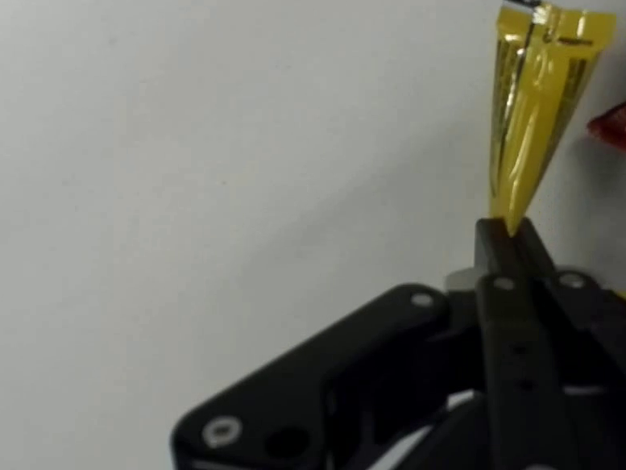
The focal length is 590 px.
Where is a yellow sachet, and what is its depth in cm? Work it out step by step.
Position in the image: (553, 39)
Endpoints: (507, 228), (559, 8)
Apparent size = √((559 - 507)² + (228 - 8)²) = 226 px
Real size ≈ 5.8 cm
Depth = focal length × real size / apparent size = 590 × 5.8 / 226 = 15.1 cm
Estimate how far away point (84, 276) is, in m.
0.241
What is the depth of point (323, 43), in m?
0.201
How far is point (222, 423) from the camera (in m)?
0.088
